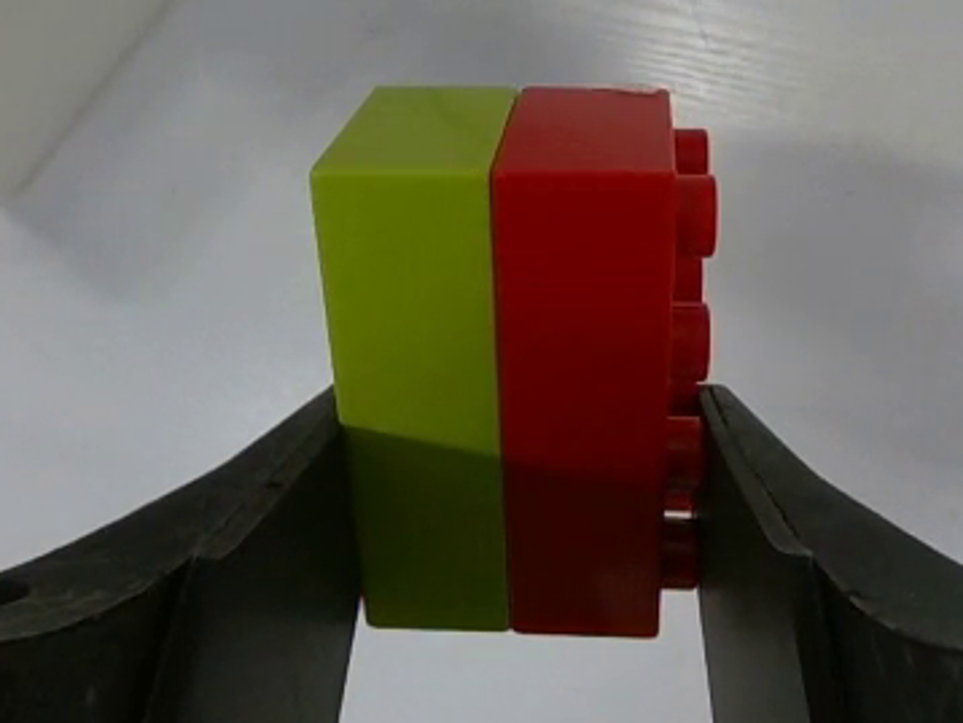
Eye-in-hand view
Reading the picture like a line of English text, which of the lime green brick near 402,181 or the red lego near 606,194 would you reach last? The red lego.
A mislabeled point sits on the lime green brick near 402,181 although it was supposed to mark the red lego near 606,194. Is the mistake an offset to the right or left? Left.
